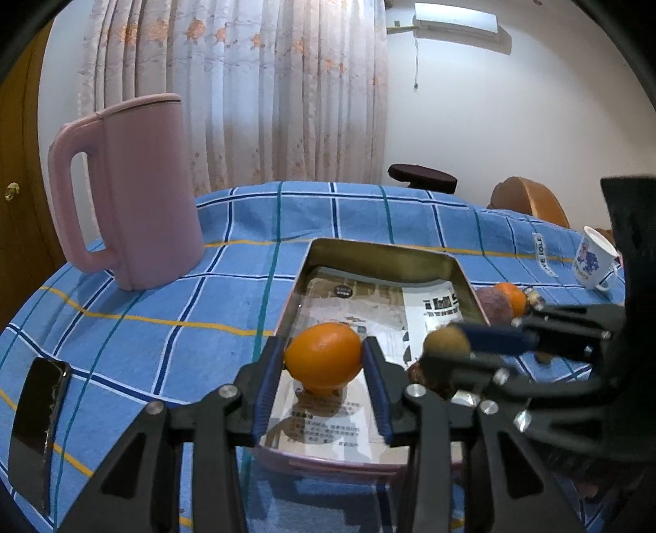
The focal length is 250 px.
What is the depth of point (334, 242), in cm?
24.6
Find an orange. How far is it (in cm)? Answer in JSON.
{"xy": [322, 358], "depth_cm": 11.3}
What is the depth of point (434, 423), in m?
0.060
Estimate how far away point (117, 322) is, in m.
0.191
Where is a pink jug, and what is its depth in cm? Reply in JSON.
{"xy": [135, 146], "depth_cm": 17.0}
